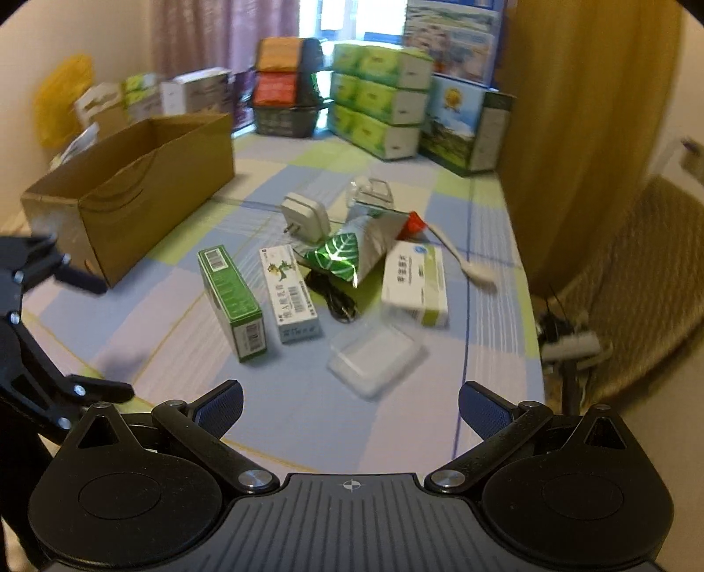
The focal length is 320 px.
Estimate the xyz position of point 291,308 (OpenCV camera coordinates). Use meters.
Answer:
(-0.058, 0.004, 0.314)

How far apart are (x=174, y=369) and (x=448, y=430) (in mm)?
258

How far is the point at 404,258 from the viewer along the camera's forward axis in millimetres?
389

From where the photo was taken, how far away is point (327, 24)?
132.0cm

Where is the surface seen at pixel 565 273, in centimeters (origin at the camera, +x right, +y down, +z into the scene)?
(70.2, -10.4, 91.8)

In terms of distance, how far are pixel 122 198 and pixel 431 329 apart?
400 mm

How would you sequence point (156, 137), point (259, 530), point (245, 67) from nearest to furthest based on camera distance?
1. point (259, 530)
2. point (156, 137)
3. point (245, 67)

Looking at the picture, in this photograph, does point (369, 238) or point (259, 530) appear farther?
point (369, 238)

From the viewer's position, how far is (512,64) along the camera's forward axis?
559 mm

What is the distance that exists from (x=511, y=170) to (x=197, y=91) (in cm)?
81.0

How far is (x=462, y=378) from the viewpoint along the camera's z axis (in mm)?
303

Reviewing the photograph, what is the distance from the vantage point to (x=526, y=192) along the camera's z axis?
30.79 inches

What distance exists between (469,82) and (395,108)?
7.06 inches

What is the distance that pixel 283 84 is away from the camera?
2.074ft

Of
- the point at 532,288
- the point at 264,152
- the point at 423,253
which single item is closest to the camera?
the point at 423,253

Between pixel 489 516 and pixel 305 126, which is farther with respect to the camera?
pixel 305 126

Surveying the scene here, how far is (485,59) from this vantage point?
0.497 m

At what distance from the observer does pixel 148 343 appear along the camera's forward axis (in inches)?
11.62

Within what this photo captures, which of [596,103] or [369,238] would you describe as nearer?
[369,238]

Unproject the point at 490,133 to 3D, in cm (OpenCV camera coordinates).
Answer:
(29.7, -36.5, 59.2)

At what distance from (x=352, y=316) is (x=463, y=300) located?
0.466 feet

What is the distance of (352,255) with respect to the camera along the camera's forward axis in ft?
1.140

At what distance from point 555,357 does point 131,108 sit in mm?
1674
